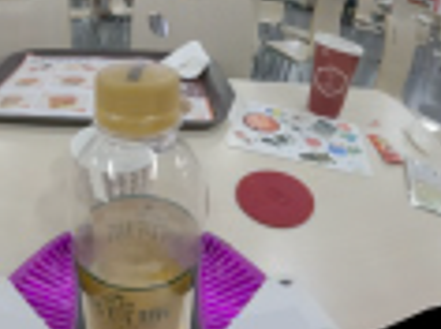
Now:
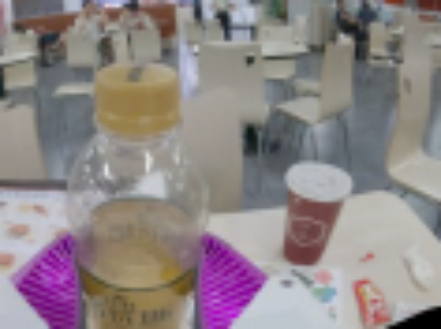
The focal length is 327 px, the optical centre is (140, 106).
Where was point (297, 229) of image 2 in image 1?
[324, 79]
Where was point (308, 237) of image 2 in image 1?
[333, 87]
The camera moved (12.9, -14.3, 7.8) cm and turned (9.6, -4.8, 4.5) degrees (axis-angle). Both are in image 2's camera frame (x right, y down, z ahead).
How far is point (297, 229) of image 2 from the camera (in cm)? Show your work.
Same point in image 1: (324, 79)
Lens distortion: too large to triangulate
Depth by eye ≈ 34.8 cm
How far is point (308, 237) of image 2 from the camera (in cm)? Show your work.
Same point in image 1: (333, 87)
Lens distortion: too large to triangulate
Depth by eye ≈ 34.1 cm
